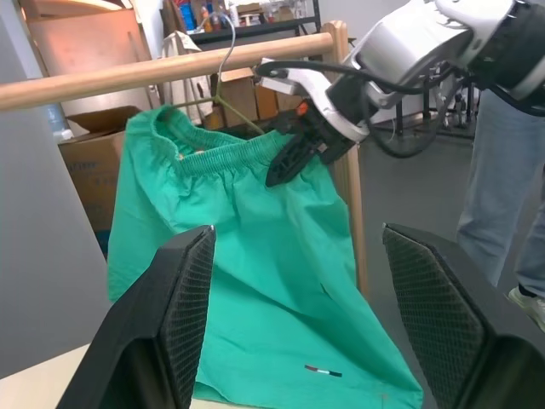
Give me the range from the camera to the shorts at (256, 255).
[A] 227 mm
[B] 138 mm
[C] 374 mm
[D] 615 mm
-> [C] 374 mm
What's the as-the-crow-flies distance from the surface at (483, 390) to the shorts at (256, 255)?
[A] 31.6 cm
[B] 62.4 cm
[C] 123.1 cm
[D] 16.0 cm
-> [A] 31.6 cm
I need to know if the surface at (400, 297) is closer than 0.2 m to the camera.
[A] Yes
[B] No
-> [A] Yes
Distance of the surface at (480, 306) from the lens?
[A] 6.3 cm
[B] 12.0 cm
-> [A] 6.3 cm
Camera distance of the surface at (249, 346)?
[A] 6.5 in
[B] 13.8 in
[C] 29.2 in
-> [B] 13.8 in
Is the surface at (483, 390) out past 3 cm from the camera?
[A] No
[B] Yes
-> [B] Yes
